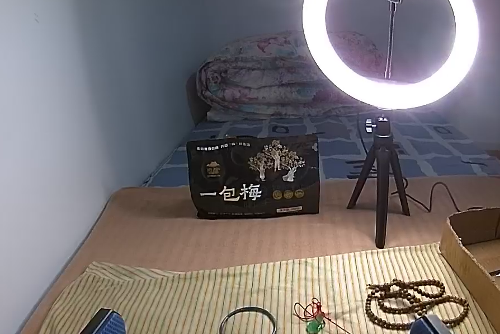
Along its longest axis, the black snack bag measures 23.3 cm.
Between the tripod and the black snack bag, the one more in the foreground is the tripod.
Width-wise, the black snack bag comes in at 14.5 cm.
